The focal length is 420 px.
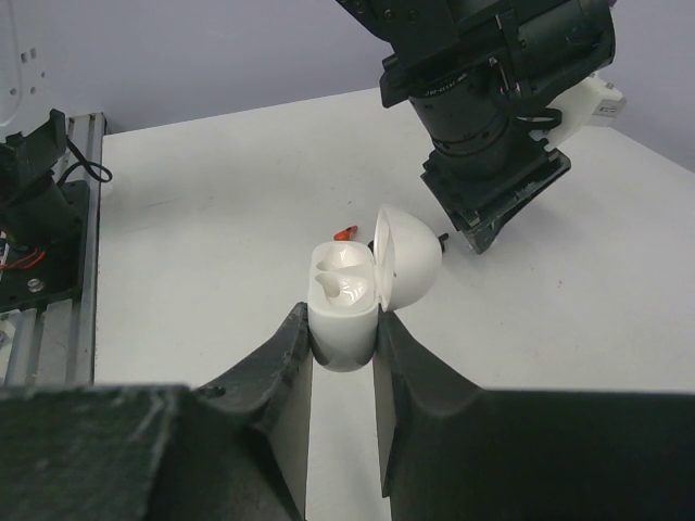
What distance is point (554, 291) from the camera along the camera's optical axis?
38.8 cm

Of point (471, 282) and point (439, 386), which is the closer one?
point (439, 386)

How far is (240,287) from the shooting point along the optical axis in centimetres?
39.7

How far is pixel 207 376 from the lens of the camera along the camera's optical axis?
1.084 ft

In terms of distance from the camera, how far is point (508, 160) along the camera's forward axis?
12.83 inches

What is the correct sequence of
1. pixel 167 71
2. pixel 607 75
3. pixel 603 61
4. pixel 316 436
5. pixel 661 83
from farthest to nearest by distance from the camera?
1. pixel 167 71
2. pixel 607 75
3. pixel 661 83
4. pixel 316 436
5. pixel 603 61

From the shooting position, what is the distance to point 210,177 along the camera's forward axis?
53.1cm

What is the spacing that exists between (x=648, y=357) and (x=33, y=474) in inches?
16.12

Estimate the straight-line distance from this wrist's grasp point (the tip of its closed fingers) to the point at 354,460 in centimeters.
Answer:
17.6

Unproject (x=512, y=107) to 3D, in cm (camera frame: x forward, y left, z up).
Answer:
(27.6, -10.7, 10.2)

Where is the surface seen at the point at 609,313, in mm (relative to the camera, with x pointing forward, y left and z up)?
(370, -230, -44)

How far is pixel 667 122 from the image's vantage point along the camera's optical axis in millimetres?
561

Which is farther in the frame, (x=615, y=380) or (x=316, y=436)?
(x=615, y=380)

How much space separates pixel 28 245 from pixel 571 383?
51.5cm

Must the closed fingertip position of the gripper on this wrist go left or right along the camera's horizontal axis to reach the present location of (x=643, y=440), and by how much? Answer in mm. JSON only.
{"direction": "right", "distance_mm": 24}

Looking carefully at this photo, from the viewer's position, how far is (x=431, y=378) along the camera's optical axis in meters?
0.085

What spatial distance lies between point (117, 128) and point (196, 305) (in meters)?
0.475

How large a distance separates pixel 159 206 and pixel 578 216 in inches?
18.77

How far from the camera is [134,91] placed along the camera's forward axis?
0.668 meters

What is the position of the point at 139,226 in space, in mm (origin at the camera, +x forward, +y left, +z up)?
(464, 232, 41)

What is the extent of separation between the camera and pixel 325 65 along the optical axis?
2.477 ft

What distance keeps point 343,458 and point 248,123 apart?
51.2cm

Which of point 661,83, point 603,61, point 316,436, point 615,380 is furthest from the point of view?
point 661,83

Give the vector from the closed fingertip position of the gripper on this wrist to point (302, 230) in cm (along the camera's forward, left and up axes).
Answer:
(30.6, 4.9, 5.3)

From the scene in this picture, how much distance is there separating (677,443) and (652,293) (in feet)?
1.427

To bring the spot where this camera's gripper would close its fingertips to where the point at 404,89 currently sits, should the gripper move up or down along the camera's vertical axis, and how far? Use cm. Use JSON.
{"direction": "up", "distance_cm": 13.0}

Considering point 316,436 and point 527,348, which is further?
point 527,348
